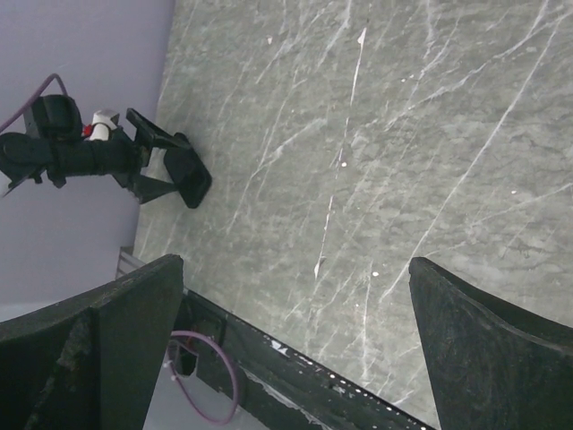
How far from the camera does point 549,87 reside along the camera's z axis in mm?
339

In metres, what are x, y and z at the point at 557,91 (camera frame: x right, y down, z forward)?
(0.245, -0.112, 0.334)

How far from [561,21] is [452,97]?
0.112 meters

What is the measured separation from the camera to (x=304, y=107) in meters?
0.546

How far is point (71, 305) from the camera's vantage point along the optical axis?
0.313 feet

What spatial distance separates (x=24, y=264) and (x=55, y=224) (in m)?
0.091

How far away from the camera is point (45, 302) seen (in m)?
0.802

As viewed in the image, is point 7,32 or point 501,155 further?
point 7,32

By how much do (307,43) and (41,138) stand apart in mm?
402

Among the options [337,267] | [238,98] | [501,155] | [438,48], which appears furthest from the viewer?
[238,98]

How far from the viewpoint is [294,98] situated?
1.844ft

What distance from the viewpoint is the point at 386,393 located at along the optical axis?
0.427 metres

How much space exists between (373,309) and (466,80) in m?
0.270

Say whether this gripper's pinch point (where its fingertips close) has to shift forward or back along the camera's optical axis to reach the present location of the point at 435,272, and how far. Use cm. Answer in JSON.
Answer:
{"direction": "back", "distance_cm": 3.2}

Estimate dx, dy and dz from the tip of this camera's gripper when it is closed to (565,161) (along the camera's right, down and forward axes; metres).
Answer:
(0.243, -0.065, 0.177)

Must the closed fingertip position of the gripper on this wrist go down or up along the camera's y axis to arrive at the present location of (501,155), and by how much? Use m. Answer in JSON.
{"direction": "up", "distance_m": 0.076}

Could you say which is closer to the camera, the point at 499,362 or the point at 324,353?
the point at 499,362

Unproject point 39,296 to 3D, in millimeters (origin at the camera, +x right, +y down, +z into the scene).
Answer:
(-487, 160, 793)

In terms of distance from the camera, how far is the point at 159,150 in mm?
811

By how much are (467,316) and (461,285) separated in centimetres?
1.7

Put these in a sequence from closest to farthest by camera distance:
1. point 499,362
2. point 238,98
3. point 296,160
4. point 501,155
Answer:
point 499,362, point 501,155, point 296,160, point 238,98

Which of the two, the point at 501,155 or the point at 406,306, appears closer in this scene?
the point at 501,155

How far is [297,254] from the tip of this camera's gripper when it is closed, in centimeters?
38.6

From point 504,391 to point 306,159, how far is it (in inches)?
18.80

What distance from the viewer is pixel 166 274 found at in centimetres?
13.4

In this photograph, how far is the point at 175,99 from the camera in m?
0.788

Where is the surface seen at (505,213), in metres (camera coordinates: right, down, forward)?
(0.209, -0.001, 0.357)
